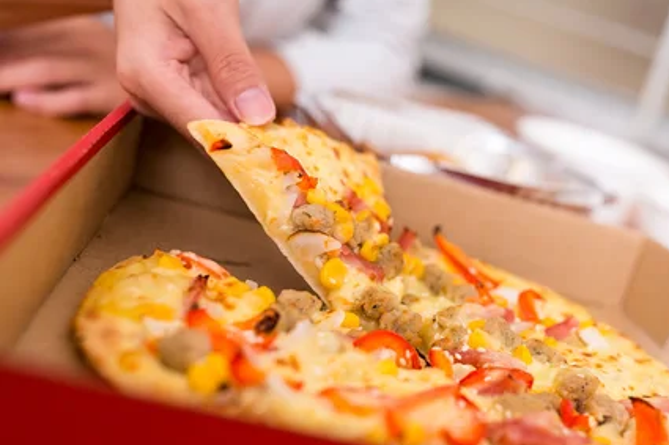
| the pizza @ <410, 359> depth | 47.1cm |
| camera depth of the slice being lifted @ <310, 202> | 50.7cm |
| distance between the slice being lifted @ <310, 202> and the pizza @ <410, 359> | 8.6cm |
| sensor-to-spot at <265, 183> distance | 50.4cm |
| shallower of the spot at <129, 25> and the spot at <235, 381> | The spot at <235, 381> |
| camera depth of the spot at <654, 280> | 62.2cm |
